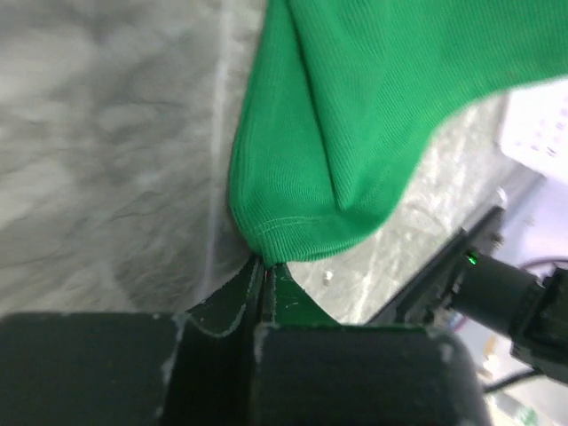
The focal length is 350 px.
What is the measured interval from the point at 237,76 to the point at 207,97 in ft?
0.04

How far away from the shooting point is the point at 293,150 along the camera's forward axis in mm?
146

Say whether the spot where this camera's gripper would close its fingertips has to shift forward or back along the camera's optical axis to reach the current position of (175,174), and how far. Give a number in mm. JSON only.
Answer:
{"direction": "back", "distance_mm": 35}

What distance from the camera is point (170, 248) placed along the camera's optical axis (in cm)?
12.2

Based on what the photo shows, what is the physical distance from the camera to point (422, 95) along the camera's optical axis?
7.23 inches

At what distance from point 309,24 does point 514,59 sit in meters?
0.12

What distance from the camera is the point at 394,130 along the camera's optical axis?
0.18m

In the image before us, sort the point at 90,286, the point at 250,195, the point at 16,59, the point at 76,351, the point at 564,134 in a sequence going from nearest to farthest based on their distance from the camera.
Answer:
the point at 76,351 < the point at 16,59 < the point at 90,286 < the point at 250,195 < the point at 564,134

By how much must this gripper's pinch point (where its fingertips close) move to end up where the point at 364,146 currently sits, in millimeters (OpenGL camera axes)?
(45, 51, -19)

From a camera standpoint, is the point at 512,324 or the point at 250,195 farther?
the point at 512,324

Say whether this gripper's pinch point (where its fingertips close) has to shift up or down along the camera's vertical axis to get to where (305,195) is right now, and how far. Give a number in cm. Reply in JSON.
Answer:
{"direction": "up", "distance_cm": 2.7}

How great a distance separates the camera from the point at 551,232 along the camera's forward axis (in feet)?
1.76

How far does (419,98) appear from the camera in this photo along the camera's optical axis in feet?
0.60

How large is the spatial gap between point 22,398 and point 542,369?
341 millimetres

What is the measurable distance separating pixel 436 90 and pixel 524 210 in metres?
0.41

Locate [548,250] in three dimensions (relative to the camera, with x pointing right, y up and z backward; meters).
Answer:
(0.427, -0.057, -0.551)

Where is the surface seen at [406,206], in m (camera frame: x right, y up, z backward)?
(0.085, 0.006, -0.237)

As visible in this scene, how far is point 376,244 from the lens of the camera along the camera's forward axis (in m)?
0.23

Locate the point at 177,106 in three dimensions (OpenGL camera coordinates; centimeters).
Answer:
(-3.3, 3.4, -10.7)

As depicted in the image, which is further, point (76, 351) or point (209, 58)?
point (209, 58)

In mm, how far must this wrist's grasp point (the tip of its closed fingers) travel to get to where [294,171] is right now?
38

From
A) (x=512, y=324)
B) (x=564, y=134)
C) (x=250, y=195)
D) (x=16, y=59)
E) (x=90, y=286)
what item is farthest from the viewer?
(x=512, y=324)

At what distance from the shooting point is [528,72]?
0.592ft

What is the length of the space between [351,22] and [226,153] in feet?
0.23

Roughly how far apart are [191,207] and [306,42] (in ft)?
0.24

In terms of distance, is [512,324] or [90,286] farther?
[512,324]

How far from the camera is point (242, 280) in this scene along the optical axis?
0.10 meters
